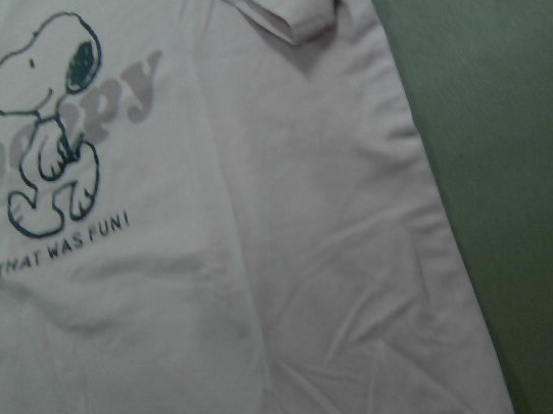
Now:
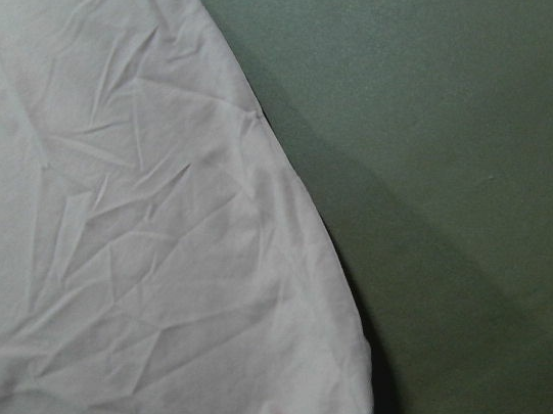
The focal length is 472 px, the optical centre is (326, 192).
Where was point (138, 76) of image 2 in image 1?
[384, 340]
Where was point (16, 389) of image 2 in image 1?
out of view
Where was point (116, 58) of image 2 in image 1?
[364, 310]
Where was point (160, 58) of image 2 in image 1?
[413, 334]
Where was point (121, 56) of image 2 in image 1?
[370, 311]
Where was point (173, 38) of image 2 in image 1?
[432, 316]
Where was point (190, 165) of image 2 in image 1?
out of view
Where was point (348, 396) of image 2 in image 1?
out of view
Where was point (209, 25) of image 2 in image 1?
[474, 321]
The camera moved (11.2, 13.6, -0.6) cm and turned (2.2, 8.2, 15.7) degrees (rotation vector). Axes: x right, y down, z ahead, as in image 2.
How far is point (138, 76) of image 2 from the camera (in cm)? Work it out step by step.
In image 1: (384, 340)
Lens distortion: small
Without the rotation = (384, 340) rotated by (-2.2, -8.2, -15.7) degrees = (358, 346)
Shift in y = 346 - 76 = 270 px
Pixels from centre = 346 - 192 = 154 px
Depth = (focal length × move down - pixels from centre × move ahead) / shift = (472 × 13.6 - 154 × (-0.6)) / 270 = (6419.2 - (-92.4)) / 270 = 6511.6 / 270 = 24.1 cm
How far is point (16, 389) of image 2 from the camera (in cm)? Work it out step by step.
In image 1: out of view, so can't triangulate
Estimated depth ≈ 22.8 cm
